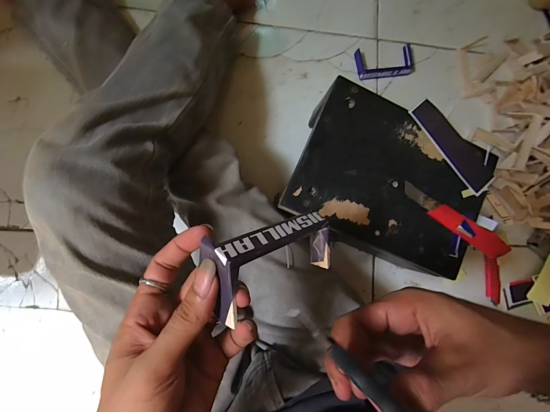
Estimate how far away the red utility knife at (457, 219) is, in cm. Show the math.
Edges: (404, 184), (505, 254)
True span across the view ≈ 17.7 cm
Apparent span = √((505 − 404)² + (254 − 184)²) = 123 px
Focal length ≈ 280 px
Depth = focal length × true span / apparent span = 280 × 17.7 / 123 = 40.3 cm
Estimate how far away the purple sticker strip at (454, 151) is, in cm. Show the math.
Edges: (422, 101), (491, 182)
True span across the view ≈ 16.4 cm
Apparent span = √((491 − 422)² + (182 − 101)²) = 106 px
Depth = focal length × true span / apparent span = 280 × 16.4 / 106 = 43.3 cm
